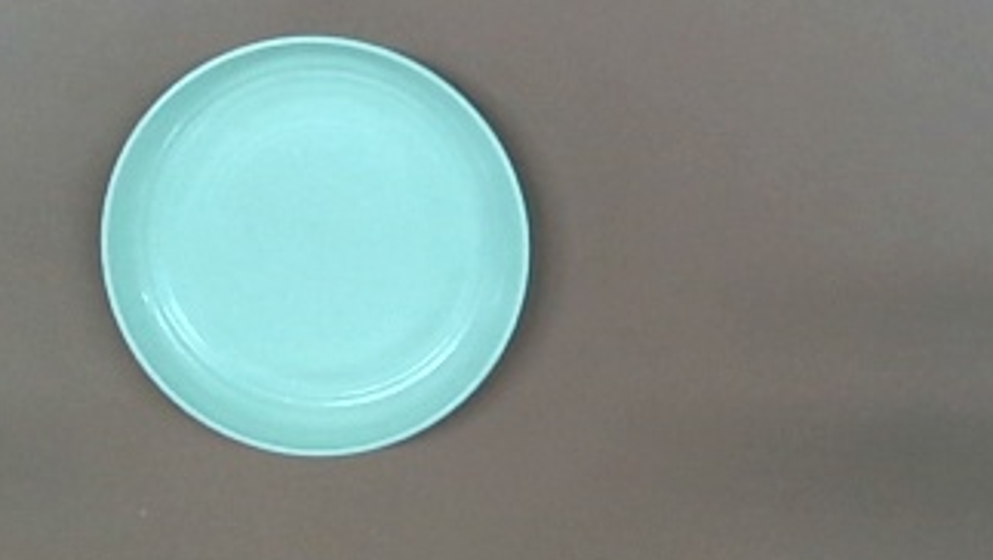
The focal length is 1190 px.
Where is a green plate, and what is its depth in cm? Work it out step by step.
Location: (312, 204)
Edge pixels: (102, 246), (527, 246)
Size in pixels = 527 - 102 = 425 px
True size: about 19.7 cm
Depth = focal length * true size / size in pixels = 1190 * 19.7 / 425 = 55.2 cm
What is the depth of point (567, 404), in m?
0.586
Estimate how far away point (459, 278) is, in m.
0.572
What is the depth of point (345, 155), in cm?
56.5
